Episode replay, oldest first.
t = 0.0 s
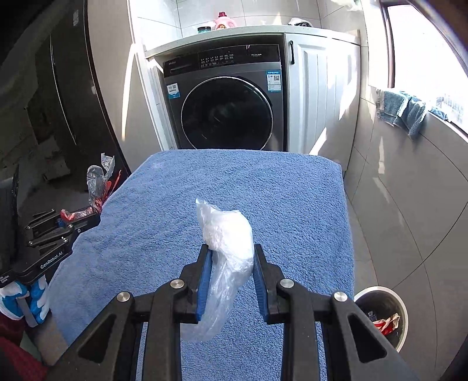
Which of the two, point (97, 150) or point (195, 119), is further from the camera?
point (97, 150)
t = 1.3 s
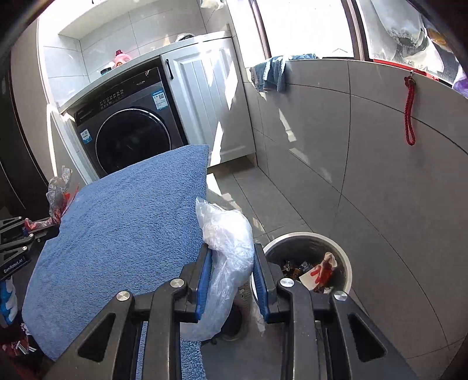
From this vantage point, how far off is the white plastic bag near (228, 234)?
about 11.2 cm
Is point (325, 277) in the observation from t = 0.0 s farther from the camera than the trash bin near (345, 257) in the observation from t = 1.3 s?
no
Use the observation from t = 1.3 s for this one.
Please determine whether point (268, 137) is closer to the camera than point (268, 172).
yes
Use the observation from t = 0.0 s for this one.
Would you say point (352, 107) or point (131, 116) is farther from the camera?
point (131, 116)
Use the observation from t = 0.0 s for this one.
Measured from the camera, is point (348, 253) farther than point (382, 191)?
no
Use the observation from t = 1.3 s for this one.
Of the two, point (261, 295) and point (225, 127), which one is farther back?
point (225, 127)
